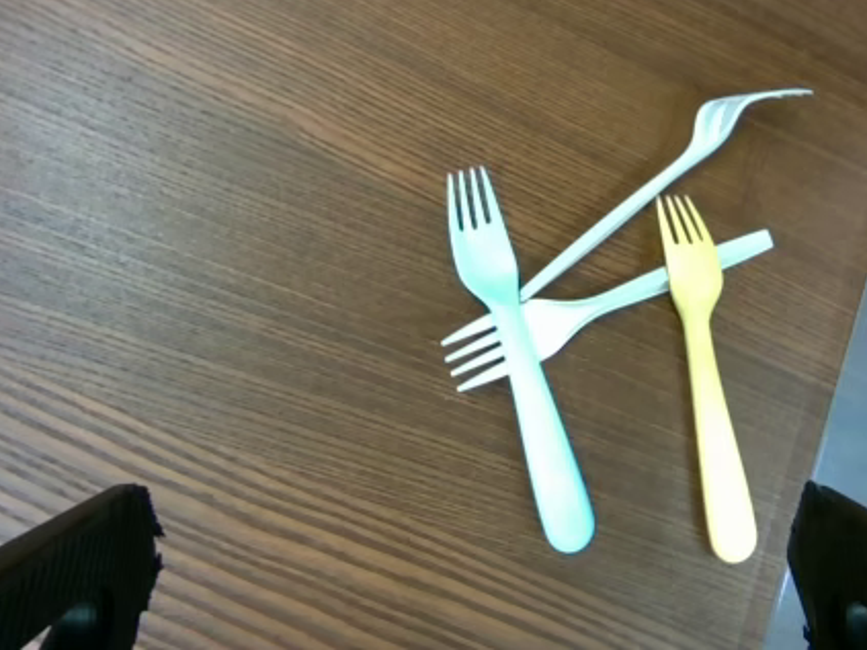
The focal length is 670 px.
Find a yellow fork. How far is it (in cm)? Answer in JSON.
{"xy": [704, 384], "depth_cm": 28.7}
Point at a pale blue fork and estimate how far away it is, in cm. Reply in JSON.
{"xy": [525, 394], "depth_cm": 26.5}
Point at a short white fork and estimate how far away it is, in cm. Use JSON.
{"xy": [609, 302], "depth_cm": 27.9}
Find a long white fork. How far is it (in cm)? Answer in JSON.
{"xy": [628, 210], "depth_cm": 28.9}
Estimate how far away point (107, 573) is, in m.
0.083
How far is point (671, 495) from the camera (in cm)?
28.2
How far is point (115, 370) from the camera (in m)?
0.241
